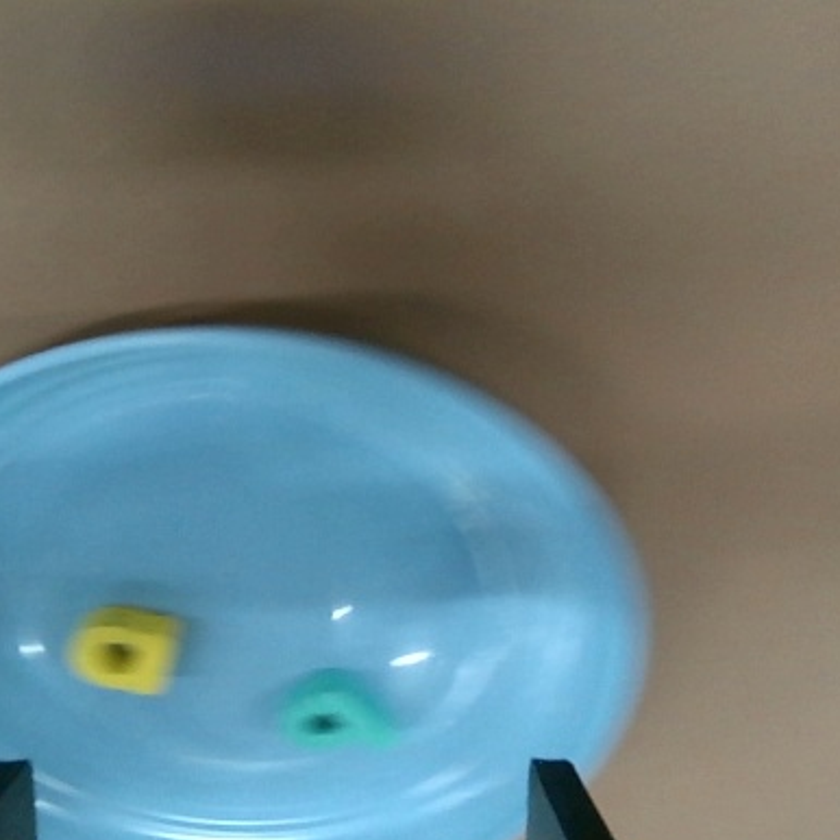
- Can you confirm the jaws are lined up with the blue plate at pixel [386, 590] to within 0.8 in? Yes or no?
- No.
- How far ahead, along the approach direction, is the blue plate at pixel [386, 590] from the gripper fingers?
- 5.7 cm.
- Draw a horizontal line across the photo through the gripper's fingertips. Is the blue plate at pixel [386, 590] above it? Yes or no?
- Yes.
